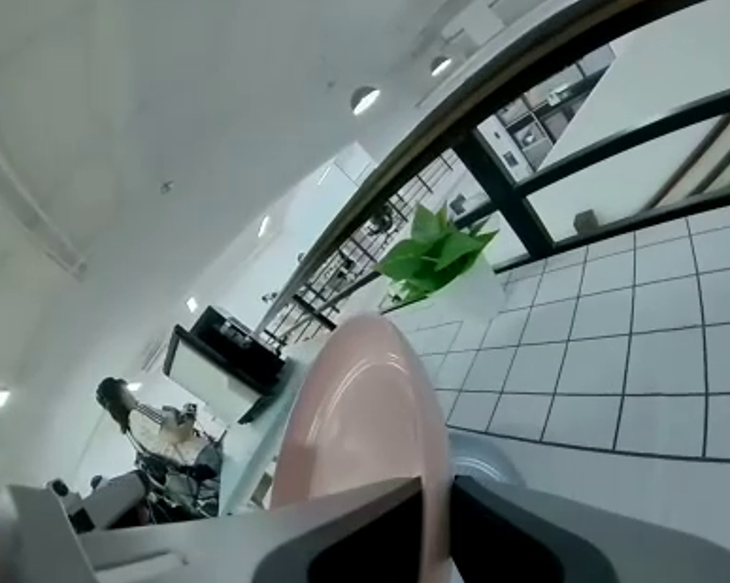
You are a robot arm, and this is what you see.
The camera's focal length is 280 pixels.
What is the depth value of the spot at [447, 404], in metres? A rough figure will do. Around 0.34 metres.
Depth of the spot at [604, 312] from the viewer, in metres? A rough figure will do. Around 0.23 metres.
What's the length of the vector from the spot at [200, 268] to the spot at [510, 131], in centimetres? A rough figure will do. Around 742 centimetres.
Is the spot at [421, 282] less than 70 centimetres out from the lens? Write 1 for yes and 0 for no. 1
